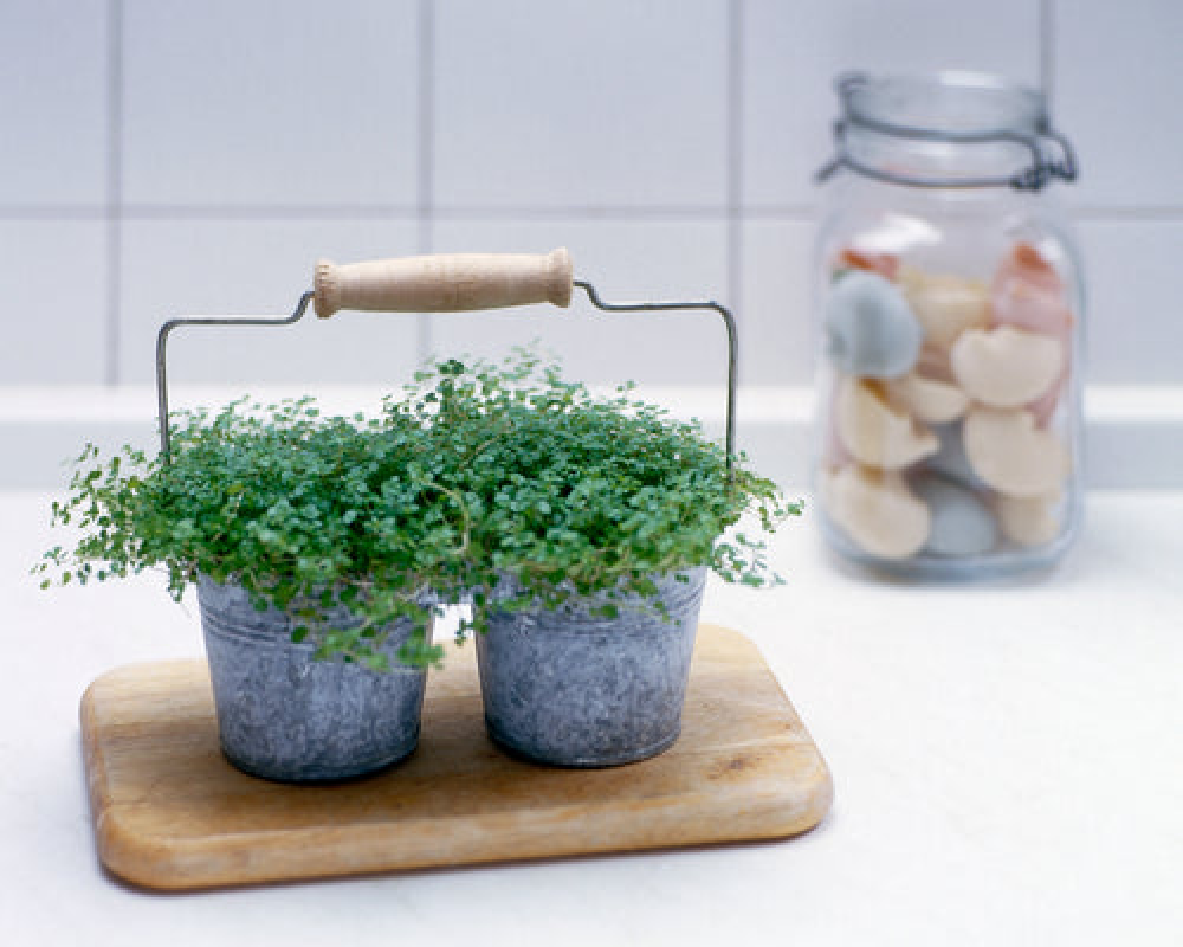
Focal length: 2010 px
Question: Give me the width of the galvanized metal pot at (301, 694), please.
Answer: 0.075 m

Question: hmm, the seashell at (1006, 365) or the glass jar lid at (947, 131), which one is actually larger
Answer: the glass jar lid

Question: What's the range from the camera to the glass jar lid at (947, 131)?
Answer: 0.938 m

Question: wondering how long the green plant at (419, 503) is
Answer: 0.234 m

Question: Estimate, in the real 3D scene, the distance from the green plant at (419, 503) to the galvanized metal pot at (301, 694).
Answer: 0.075 m

